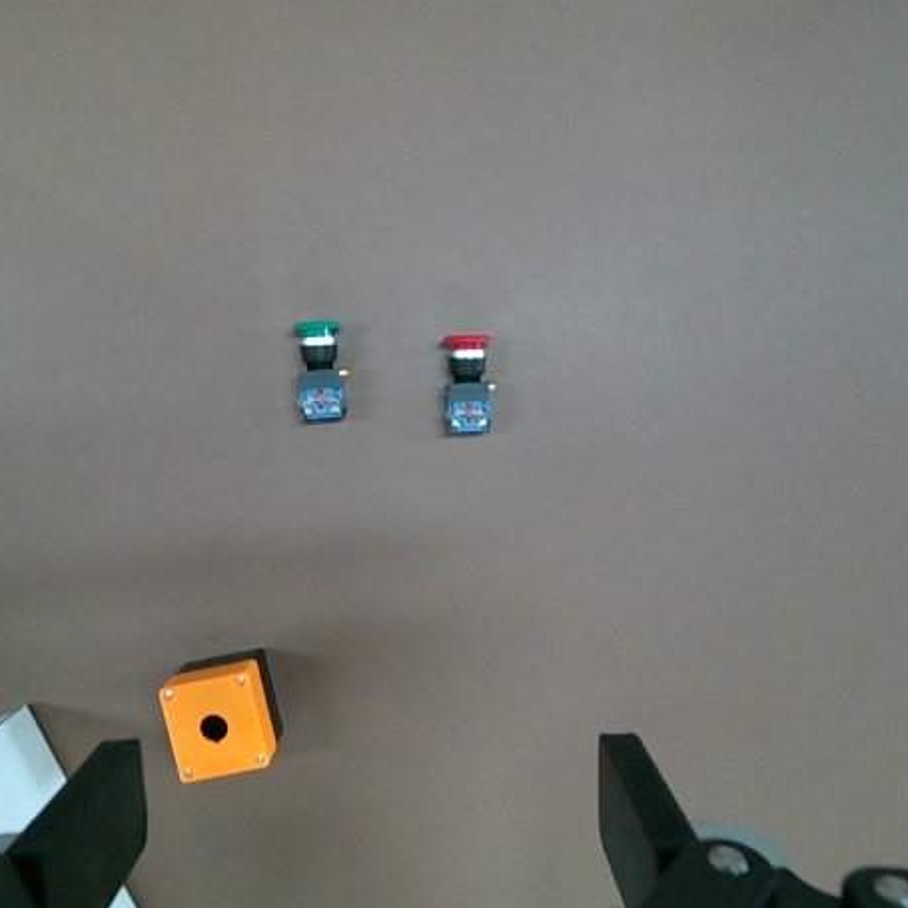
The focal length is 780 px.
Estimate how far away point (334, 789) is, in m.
0.667
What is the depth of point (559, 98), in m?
0.615
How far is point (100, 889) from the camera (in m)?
0.127
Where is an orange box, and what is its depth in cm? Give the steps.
Pixel: (222, 715)
Edges: (168, 728), (275, 704)
Apparent size = √((275 - 168)² + (728 - 704)²) = 110 px
Physical size ≈ 8.4 cm
Depth = focal length · physical size / apparent size = 780 · 8.4 / 110 = 59.6 cm
